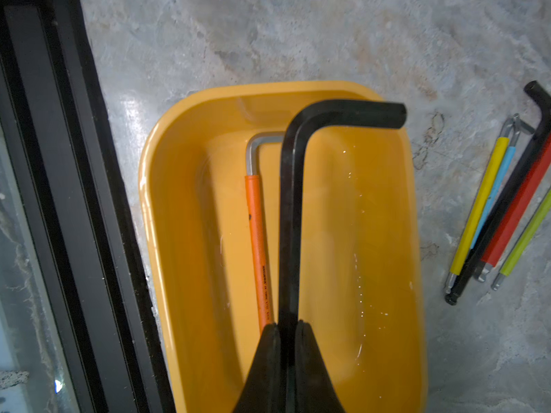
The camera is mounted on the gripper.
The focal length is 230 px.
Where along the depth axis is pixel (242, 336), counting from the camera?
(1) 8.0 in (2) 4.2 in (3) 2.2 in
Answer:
1
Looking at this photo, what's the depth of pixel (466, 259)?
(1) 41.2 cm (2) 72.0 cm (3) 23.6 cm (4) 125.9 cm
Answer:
3
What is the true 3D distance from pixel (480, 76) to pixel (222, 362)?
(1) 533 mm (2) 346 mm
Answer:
2
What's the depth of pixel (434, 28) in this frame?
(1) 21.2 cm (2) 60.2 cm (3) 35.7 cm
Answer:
1
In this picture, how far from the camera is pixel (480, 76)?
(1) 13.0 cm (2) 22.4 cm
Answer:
2
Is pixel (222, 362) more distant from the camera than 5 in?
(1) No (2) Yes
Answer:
2
